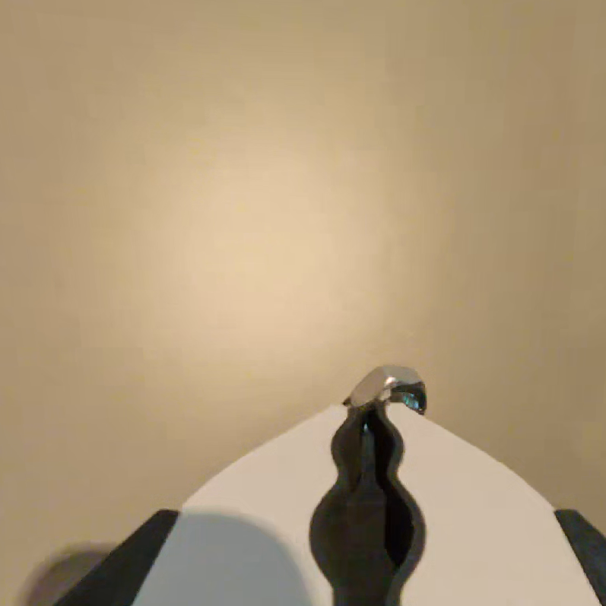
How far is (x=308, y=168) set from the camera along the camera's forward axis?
16.5 centimetres

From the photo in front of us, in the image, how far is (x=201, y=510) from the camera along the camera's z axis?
9.3 cm

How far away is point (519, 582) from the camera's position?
74 mm

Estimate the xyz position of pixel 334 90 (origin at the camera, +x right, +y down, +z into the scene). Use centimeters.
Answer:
(1.0, -4.8, 17.0)

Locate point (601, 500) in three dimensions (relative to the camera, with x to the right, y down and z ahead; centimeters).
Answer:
(8.5, 5.6, 15.7)

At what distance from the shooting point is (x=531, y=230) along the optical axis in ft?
0.560

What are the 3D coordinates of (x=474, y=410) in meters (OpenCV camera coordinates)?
(0.047, 0.030, 0.158)

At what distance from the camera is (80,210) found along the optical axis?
0.156 meters

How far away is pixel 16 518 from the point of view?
13.8 centimetres

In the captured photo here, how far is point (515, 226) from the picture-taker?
0.558ft

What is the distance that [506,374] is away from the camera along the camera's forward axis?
0.161 m

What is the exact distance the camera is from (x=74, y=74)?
0.162 meters
